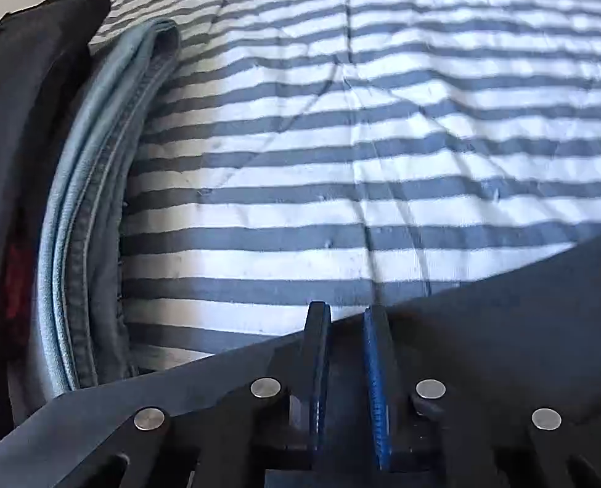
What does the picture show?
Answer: A black gripper is over dark fabric lying on a striped, wrinkled cloth, with folded denim and other dark items at the left.
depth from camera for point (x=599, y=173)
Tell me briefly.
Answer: Point (x=599, y=173) sits about 130 mm away.
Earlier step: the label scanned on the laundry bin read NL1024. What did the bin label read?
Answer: NL1024
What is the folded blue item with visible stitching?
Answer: It looks like a folded denim garment, probably jeans.
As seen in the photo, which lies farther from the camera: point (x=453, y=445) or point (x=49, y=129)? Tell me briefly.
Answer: I'd go with point (x=49, y=129).
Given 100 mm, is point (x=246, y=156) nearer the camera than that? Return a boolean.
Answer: false
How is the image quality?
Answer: Slightly soft, with dim foreground
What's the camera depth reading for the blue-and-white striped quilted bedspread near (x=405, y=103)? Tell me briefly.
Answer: It's about 169 mm away.
